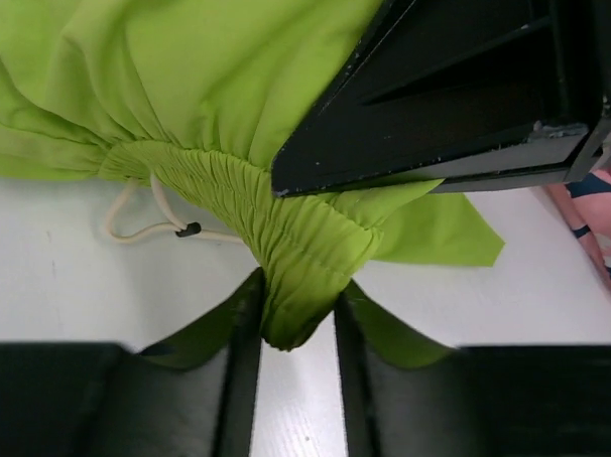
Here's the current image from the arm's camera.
Query: In this picture, how far from the camera is the green shorts at <178, 66>? A rough figure will do. Answer in a sentence.
Result: The depth of the green shorts at <178, 66> is 122 millimetres.
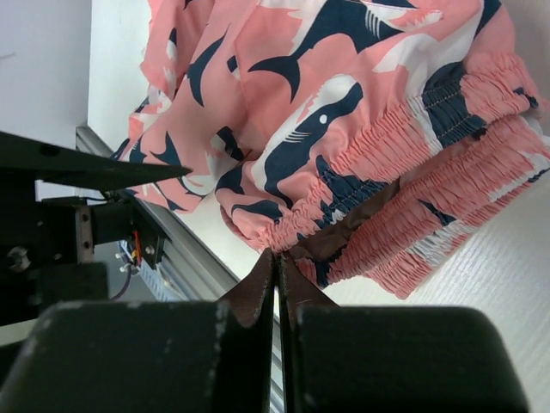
Query: In this picture, how far from the camera is the surface at <401, 71>? A rough figure will do. Answer in a sentence.
Result: The depth of the surface at <401, 71> is 157 millimetres.
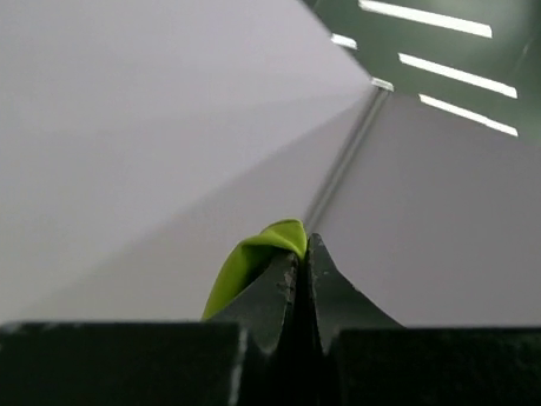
Query: In this picture, how far from the camera is the surface at <278, 320>? A rough figure will do. Answer in a sentence.
Result: The depth of the surface at <278, 320> is 84 millimetres.
